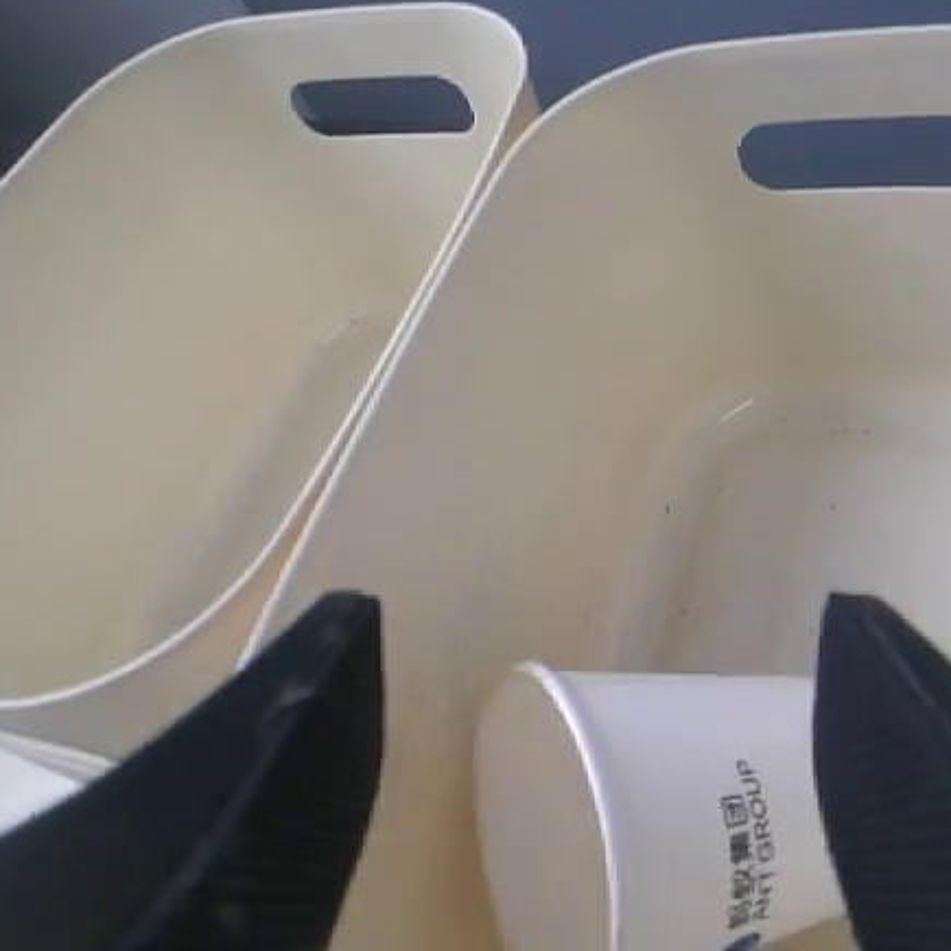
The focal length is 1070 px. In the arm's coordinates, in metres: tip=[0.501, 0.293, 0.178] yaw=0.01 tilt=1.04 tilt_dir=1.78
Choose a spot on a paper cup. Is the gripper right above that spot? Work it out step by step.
Paper cup: pixel (696, 858)
Going straight down, the gripper lands at: (791, 907)
Gap right in the image ≈ -0.015 m
Gap up in the image ≈ 0.006 m
Image right, in the arm's axes = (cos(yaw), sin(yaw)) = (cos(0.01), sin(0.01)) = (1.000, 0.010)
Image up, in the arm's axes = (-sin(yaw), cos(yaw)) = (-0.010, 1.000)
Move = gap right × image right + gap up × image up = -0.015 × (1.000, 0.010) + 0.006 × (-0.010, 1.000) = (-0.015, 0.006) m
New position = tip + move = (0.501, 0.293) + (-0.015, 0.006) = (0.486, 0.299) m
Distance to move = √((-0.015)² + 0.006²) = 0.016 m
Lined up (within 0.02 m)? 0.016 < 0.02, so yes
